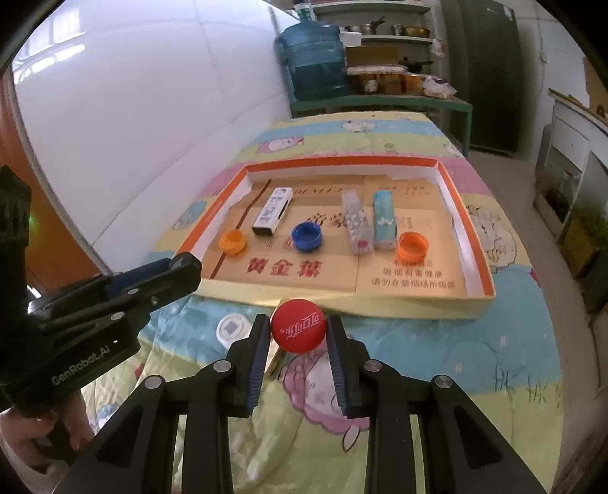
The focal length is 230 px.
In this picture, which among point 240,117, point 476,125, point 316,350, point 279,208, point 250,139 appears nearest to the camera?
point 316,350

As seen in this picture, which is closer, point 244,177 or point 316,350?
point 316,350

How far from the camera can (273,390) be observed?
0.150 m

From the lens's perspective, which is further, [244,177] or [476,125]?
[476,125]

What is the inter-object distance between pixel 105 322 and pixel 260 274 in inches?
6.44

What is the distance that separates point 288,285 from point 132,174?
287 mm

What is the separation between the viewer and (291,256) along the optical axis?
23.4cm

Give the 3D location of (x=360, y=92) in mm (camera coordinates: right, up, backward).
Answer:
(262, 730, -803)

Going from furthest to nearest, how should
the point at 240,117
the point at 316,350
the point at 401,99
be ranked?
the point at 401,99 > the point at 240,117 > the point at 316,350

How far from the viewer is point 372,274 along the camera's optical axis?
0.200m

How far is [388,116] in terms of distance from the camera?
54.5 cm

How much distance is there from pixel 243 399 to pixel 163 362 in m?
0.164

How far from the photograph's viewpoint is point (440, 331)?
0.151m

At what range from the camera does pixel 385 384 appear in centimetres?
6.6

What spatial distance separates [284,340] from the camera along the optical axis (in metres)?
0.113

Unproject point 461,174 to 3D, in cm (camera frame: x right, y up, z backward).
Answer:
(25.6, 13.5, -28.8)

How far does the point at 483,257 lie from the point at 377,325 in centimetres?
10.7

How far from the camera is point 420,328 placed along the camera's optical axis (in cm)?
15.7

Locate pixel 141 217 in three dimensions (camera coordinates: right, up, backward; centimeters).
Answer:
(-24.0, 6.5, -29.3)

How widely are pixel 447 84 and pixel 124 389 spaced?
52.05 inches

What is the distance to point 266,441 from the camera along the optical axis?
123 millimetres

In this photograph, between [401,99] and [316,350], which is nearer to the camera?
[316,350]

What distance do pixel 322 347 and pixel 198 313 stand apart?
0.124 metres
